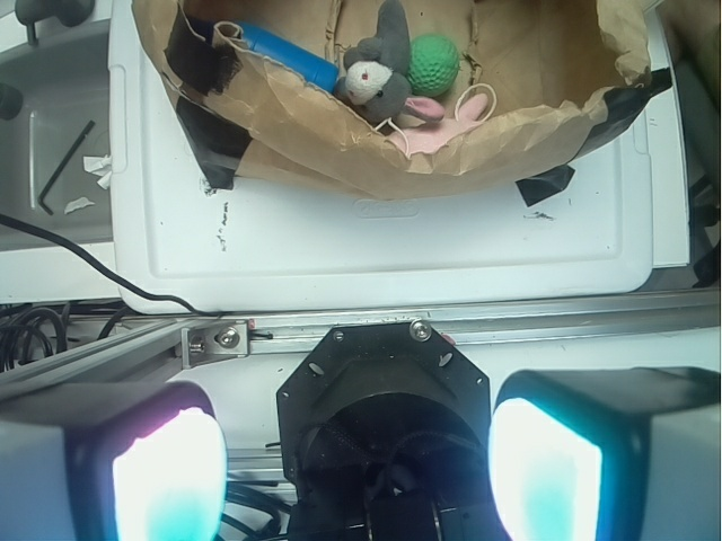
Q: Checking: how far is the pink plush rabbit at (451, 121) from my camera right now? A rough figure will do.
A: ~253 millimetres
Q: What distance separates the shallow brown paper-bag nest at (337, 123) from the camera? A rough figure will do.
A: ~161 millimetres
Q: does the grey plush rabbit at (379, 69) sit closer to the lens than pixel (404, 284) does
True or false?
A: true
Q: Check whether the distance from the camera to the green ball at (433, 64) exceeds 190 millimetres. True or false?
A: true
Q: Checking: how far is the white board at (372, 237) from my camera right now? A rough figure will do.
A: ~290 millimetres
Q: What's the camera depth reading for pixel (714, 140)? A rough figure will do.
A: ~265 millimetres
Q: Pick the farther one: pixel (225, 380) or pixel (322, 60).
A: pixel (225, 380)
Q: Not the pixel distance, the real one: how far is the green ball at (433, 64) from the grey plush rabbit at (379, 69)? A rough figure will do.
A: ~42 millimetres
